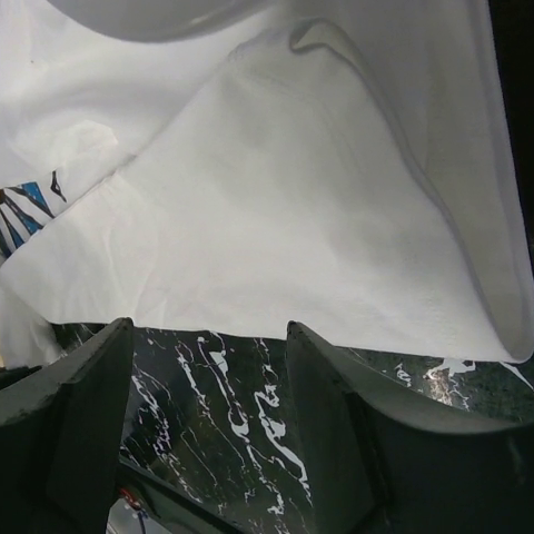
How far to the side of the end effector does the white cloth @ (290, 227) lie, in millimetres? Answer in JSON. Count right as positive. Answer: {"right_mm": 37}
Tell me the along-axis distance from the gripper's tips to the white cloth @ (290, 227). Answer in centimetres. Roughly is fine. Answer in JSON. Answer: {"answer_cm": 6}
